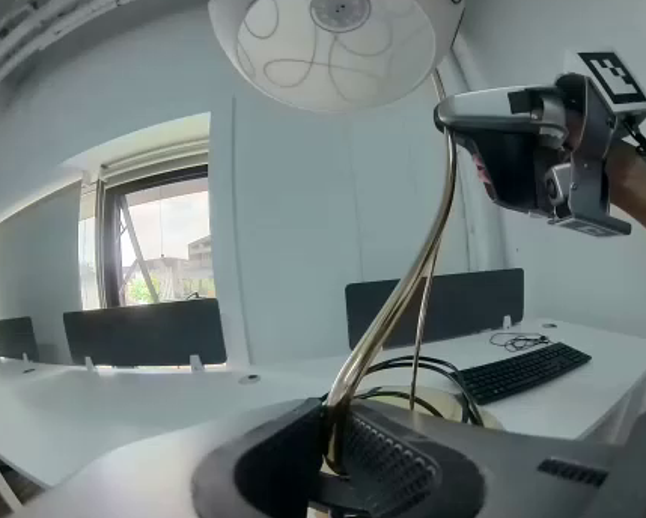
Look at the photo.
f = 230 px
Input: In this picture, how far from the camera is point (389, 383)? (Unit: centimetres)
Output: 53.3 centimetres
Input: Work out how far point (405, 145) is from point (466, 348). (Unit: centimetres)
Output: 85.8 centimetres
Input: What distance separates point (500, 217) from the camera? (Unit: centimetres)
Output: 84.5 centimetres
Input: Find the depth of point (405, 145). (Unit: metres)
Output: 0.929 metres
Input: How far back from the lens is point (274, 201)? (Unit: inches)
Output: 33.3 inches
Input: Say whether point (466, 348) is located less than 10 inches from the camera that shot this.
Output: no
